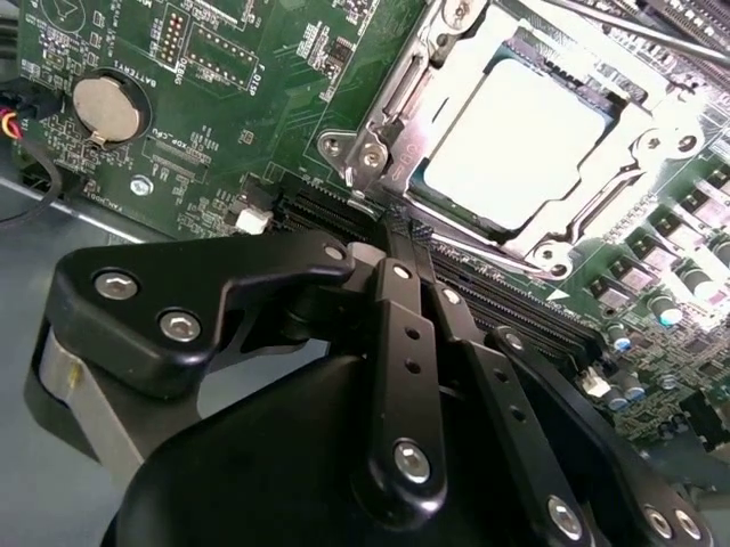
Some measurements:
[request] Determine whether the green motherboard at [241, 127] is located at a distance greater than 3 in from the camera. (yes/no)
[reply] yes
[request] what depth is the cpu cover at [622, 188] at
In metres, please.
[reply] 0.142 m
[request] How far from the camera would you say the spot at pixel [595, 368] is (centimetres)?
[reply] 17.9 cm
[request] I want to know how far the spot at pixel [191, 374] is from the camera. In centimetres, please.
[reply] 6.9 cm
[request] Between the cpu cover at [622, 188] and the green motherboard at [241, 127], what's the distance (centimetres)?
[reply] 12.2 cm
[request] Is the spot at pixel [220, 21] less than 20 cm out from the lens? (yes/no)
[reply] yes
